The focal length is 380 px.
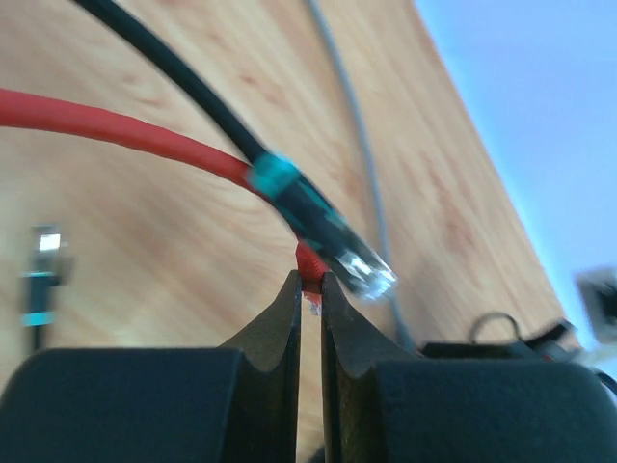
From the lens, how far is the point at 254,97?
257mm

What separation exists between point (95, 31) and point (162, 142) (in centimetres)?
15.0

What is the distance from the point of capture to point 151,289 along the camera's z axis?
0.653ft

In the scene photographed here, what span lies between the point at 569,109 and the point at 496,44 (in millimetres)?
109

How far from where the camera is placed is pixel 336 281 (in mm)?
135

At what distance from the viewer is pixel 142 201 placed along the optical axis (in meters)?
0.201

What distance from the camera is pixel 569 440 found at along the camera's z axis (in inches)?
1.16

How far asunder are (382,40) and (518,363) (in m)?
0.391

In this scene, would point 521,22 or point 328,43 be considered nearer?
point 328,43

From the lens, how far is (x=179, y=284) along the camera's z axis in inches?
8.25

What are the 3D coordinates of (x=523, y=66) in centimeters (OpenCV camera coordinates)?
(22.7, -18.4, 40.7)

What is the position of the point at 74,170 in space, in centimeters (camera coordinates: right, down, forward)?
(-11.7, -3.1, 18.2)

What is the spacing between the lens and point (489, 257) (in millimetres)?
464

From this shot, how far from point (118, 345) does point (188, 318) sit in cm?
3.8

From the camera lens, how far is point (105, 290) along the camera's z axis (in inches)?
7.28

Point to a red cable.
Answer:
[115, 125]

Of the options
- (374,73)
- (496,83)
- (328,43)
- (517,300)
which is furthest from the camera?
(517,300)

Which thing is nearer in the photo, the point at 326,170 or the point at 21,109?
the point at 21,109
